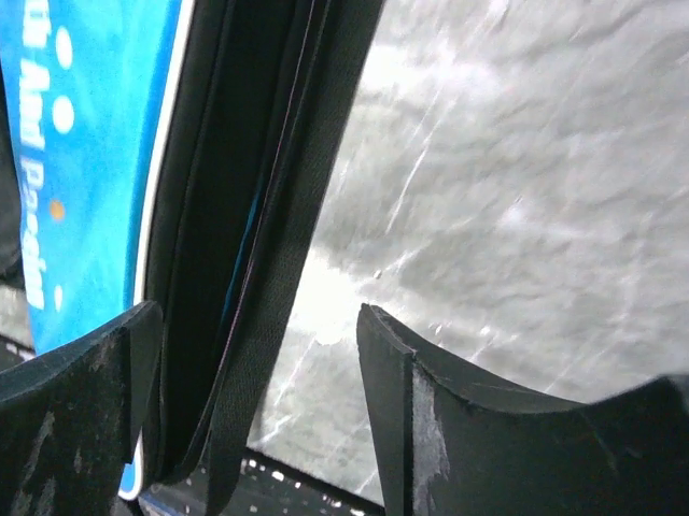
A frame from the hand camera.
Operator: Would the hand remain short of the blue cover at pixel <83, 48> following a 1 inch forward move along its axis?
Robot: Yes
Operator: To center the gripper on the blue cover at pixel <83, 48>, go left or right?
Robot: Left
